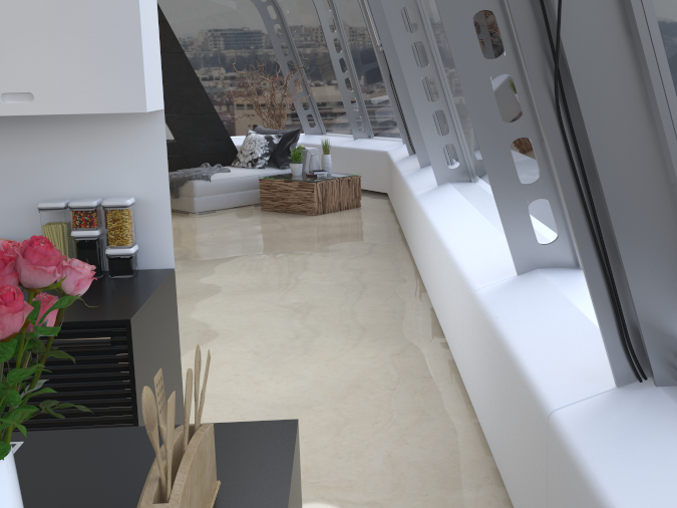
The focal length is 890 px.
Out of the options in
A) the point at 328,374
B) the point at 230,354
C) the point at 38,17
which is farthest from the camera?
the point at 230,354

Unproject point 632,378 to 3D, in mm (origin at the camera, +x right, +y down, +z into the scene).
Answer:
(876, 373, 2609)

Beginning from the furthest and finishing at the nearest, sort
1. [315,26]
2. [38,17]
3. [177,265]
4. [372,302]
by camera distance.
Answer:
[315,26] > [177,265] > [372,302] > [38,17]

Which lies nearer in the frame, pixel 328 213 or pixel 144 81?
pixel 144 81

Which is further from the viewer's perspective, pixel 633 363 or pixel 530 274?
pixel 530 274

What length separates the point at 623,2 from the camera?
2315 mm

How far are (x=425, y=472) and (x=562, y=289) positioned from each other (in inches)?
37.6

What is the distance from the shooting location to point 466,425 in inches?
165

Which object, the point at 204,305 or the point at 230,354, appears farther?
the point at 204,305

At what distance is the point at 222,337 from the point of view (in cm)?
581

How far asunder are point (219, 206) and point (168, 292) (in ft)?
25.3

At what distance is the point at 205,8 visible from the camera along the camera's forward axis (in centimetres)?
1373

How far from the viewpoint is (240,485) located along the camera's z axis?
5.77ft

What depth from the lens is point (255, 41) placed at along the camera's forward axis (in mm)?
13990

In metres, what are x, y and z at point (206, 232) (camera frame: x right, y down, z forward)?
(-1.44, -0.24, 9.84)

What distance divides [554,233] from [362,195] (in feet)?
26.1

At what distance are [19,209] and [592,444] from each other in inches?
100

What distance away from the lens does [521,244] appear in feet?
13.4

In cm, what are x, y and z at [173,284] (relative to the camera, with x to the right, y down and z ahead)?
(-69, 13, 377)

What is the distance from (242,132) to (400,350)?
937cm

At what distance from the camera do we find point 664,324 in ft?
8.16

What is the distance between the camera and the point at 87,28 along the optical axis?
3300mm

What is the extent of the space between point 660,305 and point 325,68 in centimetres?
1153
